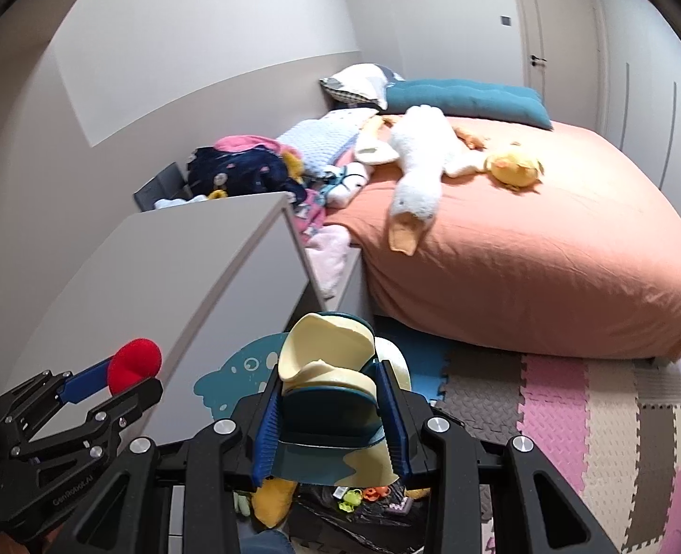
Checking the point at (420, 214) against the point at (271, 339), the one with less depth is the point at (271, 339).
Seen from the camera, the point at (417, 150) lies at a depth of 88.2 centimetres.
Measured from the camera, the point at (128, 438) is 18.2 centimetres away.
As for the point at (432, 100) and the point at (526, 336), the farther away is the point at (432, 100).
